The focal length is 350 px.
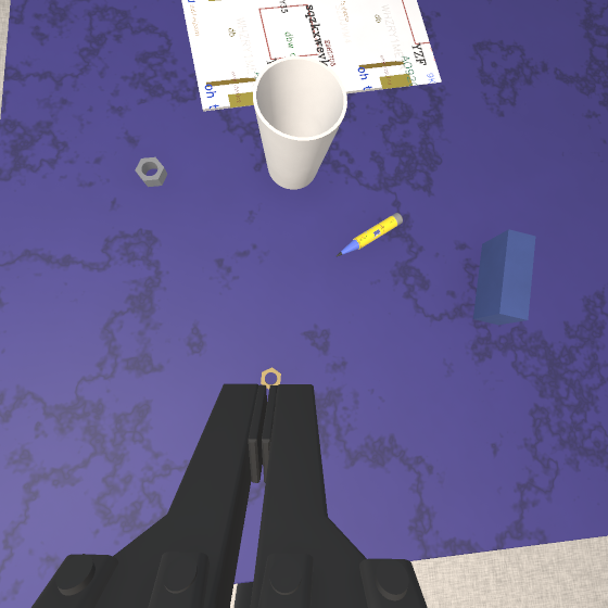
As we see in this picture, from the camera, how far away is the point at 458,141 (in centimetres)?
42.3

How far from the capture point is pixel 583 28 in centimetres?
47.2

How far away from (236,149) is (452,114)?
270mm

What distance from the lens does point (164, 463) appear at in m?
0.33

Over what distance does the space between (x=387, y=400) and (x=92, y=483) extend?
29.6 centimetres

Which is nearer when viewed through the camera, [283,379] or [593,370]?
[283,379]

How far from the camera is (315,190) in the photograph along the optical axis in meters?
0.39

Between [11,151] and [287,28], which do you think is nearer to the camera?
[11,151]

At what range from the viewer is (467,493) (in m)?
0.36

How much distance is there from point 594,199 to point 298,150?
15.22 inches

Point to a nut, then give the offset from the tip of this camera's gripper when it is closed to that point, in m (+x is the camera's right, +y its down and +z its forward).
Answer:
[270,370], offset (-0.024, 0.039, 0.251)

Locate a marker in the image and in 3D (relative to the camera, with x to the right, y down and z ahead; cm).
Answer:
(372,233), at (7.5, -7.7, 37.8)

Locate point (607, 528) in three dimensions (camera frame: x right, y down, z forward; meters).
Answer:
(0.319, 0.236, 0.364)

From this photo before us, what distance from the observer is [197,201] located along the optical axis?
1.242 feet

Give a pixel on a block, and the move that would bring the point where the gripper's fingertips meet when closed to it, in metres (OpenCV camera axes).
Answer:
[505,278], offset (0.213, -0.053, 0.254)

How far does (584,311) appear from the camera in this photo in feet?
1.32

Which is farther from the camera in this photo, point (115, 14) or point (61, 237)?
point (115, 14)

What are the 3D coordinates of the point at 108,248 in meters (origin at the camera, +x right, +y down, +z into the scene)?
(-0.205, -0.058, 0.361)

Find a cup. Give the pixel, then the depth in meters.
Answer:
(298, 112), 0.353 meters

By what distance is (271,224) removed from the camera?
1.256ft

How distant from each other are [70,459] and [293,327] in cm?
24.6
